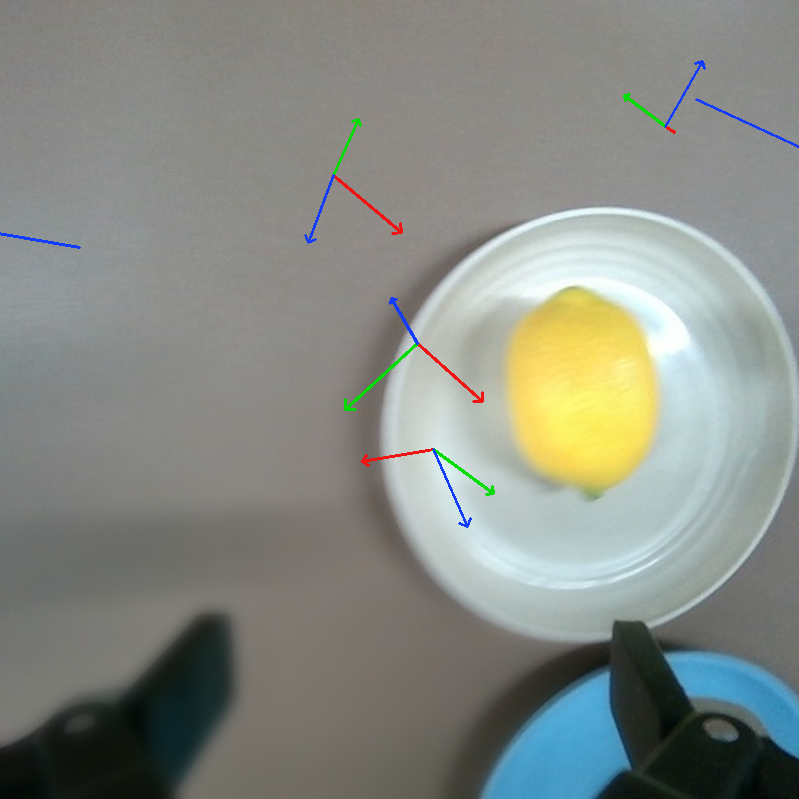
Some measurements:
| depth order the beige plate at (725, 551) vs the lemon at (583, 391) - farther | the beige plate |
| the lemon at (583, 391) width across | 0.059 meters |
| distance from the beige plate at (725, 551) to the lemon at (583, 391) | 0.133 meters |
